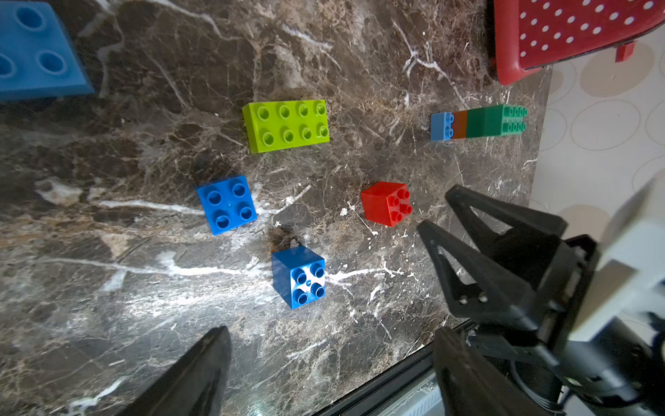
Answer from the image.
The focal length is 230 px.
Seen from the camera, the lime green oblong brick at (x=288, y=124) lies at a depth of 176 mm.
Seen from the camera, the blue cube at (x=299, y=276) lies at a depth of 175 mm.
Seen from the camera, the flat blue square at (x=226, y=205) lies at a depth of 159 mm.
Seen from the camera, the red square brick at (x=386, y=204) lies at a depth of 235 mm.
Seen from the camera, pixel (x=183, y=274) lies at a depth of 168 mm.
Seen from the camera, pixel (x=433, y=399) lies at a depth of 429 mm.
